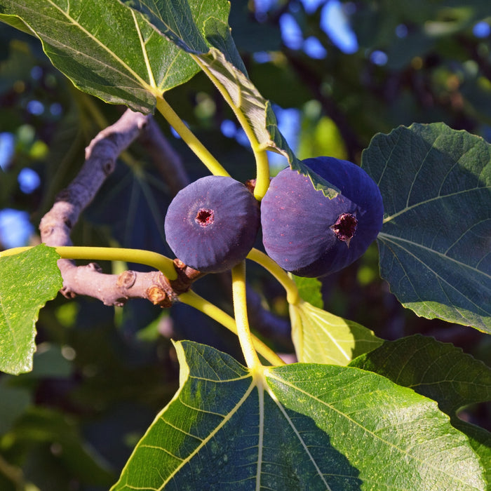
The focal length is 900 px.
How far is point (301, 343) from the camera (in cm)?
40.8
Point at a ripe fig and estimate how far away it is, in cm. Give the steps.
Location: (320, 217)
Opposite edges: (265, 248), (377, 186)
Span in pixels = √((377 − 265)² + (248 − 186)²) = 128 px
True span ≈ 4.5 cm
Depth = focal length × true span ÷ span in pixels = 900 × 4.5 ÷ 128 = 31.6 cm
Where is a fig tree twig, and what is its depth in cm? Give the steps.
Location: (80, 200)
Opposite edges: (91, 142), (119, 304)
Span in pixels = √((119 − 91)² + (304 − 142)²) = 164 px
True span ≈ 7.3 cm
Depth = focal length × true span ÷ span in pixels = 900 × 7.3 ÷ 164 = 40.1 cm
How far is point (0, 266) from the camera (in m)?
0.329
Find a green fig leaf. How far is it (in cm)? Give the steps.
Location: (327, 336)
Opposite edges: (292, 325), (374, 348)
Span in pixels = √((374 − 292)² + (348 − 325)²) = 85 px
True span ≈ 3.8 cm
Depth = focal length × true span ÷ span in pixels = 900 × 3.8 ÷ 85 = 40.2 cm
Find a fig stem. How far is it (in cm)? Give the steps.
Location: (248, 133)
Opposite edges: (196, 56), (268, 186)
Span in pixels = √((268 − 196)² + (186 − 56)²) = 149 px
True span ≈ 5.5 cm
Depth = focal length × true span ÷ span in pixels = 900 × 5.5 ÷ 149 = 33.2 cm
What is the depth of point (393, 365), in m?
0.363
